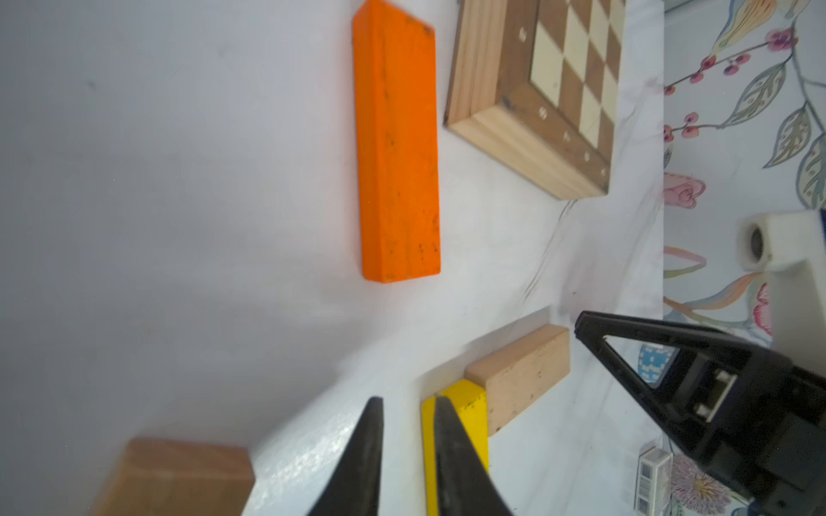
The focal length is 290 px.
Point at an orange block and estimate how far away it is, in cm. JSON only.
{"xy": [394, 41], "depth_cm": 9.7}
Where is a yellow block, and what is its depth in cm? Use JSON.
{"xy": [463, 393], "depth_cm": 13.4}
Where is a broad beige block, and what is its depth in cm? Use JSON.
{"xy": [170, 477], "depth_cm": 6.5}
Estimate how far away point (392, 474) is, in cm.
12.1
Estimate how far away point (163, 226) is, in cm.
7.3
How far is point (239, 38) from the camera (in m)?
0.08
